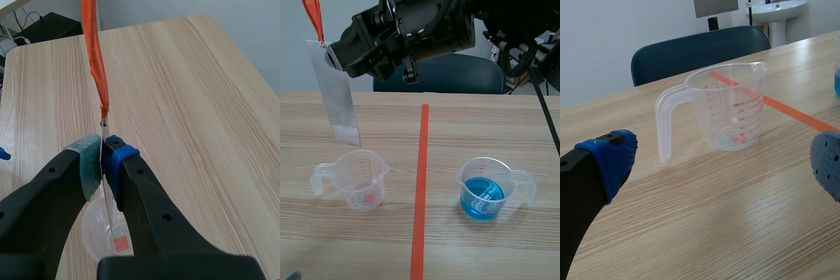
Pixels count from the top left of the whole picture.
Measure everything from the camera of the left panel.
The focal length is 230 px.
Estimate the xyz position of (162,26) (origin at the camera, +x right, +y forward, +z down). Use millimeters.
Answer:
(65, 668, -332)

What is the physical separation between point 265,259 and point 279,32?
623 mm

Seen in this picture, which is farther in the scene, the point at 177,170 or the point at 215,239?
the point at 177,170

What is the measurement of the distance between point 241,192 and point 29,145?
0.405m

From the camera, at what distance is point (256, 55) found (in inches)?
29.38

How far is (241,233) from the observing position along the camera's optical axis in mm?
363

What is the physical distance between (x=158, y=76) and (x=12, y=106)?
0.349 m

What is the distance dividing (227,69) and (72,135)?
40.2 cm

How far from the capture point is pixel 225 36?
0.644m

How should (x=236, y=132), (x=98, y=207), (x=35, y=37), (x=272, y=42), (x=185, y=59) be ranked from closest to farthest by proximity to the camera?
(x=98, y=207)
(x=236, y=132)
(x=185, y=59)
(x=272, y=42)
(x=35, y=37)

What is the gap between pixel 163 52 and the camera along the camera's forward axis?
1.974ft

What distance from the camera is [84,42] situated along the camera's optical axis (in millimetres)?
621

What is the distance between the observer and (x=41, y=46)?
61.1 cm

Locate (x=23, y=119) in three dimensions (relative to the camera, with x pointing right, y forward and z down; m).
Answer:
(-0.255, 0.479, -0.044)

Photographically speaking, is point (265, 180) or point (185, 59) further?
point (185, 59)

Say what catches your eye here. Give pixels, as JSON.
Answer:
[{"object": "beaker", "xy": [95, 237]}]

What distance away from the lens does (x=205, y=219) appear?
37.4 centimetres

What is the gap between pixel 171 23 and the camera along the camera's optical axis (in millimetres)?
677
